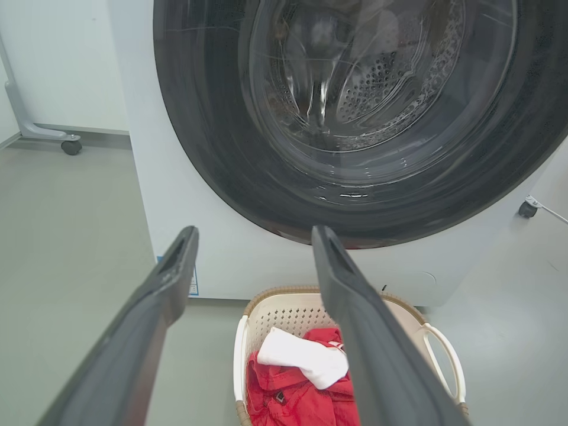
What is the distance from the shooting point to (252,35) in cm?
32.1

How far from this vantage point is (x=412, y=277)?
0.59 m

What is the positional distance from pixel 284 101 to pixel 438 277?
46.4 centimetres

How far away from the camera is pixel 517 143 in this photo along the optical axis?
1.312 ft

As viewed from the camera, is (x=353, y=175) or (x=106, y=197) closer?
(x=353, y=175)

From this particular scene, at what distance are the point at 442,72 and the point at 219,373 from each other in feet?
1.91

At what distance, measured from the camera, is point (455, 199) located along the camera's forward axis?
0.45 metres

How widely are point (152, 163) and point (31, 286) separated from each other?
0.46 m

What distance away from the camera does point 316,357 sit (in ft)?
1.43

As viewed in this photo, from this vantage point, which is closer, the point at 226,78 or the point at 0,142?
the point at 226,78

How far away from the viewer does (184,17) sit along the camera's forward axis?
28.2cm

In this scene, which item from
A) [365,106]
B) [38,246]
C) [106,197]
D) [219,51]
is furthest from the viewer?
[106,197]

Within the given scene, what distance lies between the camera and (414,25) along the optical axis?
355 mm

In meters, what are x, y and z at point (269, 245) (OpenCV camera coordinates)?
(-0.025, 0.057, 0.510)

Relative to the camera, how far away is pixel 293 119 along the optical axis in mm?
404

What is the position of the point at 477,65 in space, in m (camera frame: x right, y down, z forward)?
(0.236, -0.180, 0.375)

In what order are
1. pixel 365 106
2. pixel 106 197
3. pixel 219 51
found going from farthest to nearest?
pixel 106 197
pixel 365 106
pixel 219 51

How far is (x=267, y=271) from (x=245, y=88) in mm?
332

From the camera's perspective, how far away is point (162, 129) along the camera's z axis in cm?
37.3

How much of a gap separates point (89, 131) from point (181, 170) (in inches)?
34.69

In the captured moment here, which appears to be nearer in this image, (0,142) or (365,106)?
(365,106)

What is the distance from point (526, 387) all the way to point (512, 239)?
0.55m

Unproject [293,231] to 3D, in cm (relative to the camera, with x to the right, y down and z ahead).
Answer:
(1.4, 2.8, 44.3)
